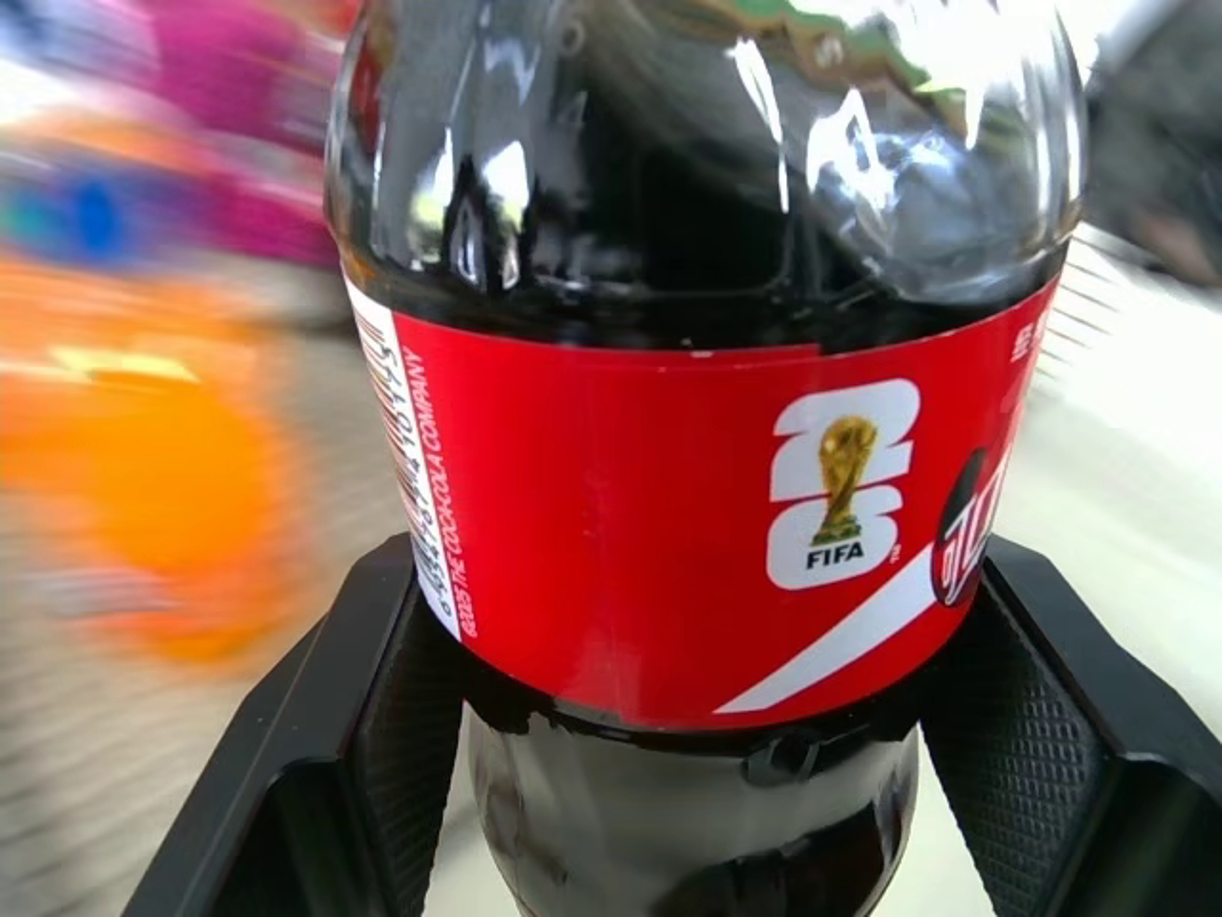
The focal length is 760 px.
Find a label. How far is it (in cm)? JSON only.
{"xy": [715, 539], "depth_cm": 5.3}
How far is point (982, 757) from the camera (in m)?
0.072
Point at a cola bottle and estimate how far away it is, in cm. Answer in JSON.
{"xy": [736, 602], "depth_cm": 5.6}
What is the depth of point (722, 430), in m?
0.050
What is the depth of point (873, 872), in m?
0.079
